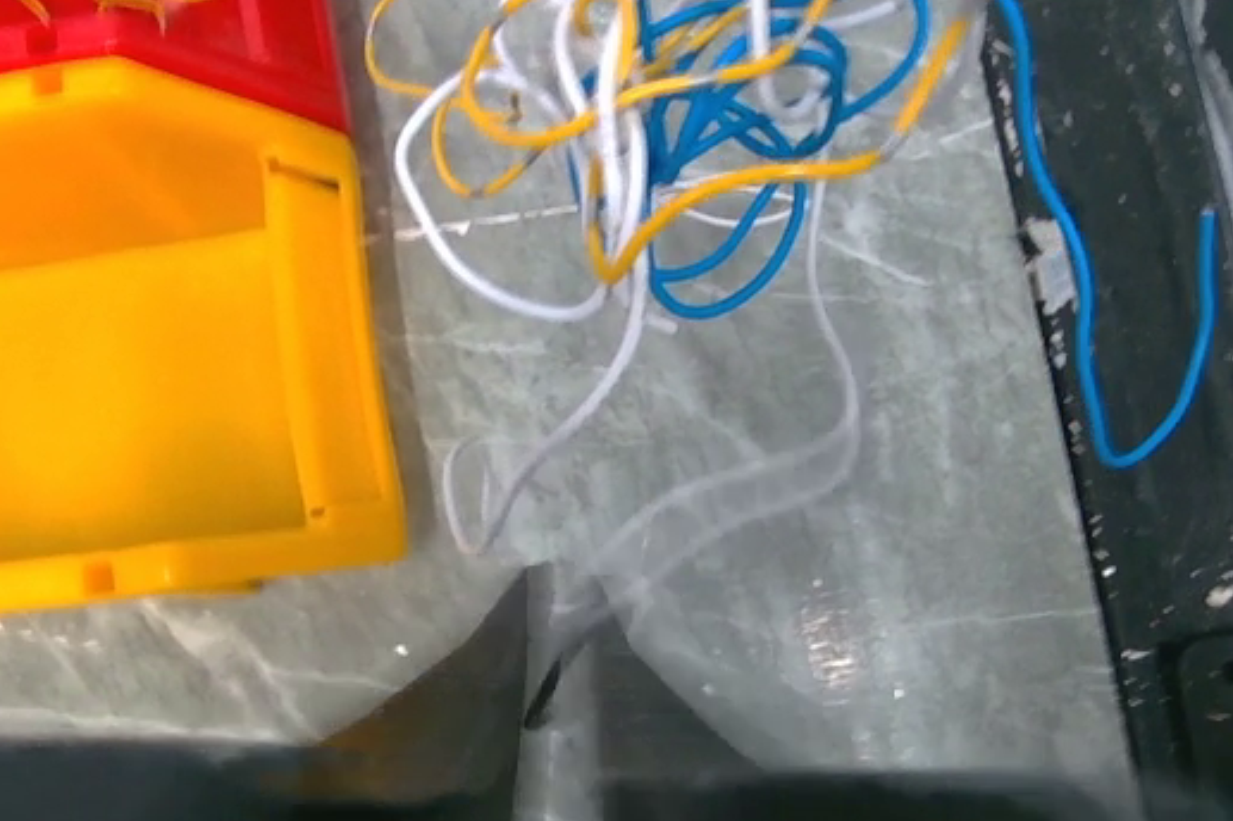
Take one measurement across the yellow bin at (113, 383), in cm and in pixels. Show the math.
Physical span ≈ 12.1 cm
Opposite edges: (52, 69), (125, 596)
Span in the image = √((125 - 52)² + (596 - 69)²) = 532 px
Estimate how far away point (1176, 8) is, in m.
0.294
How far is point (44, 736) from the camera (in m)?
0.267
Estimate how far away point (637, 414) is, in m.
0.280
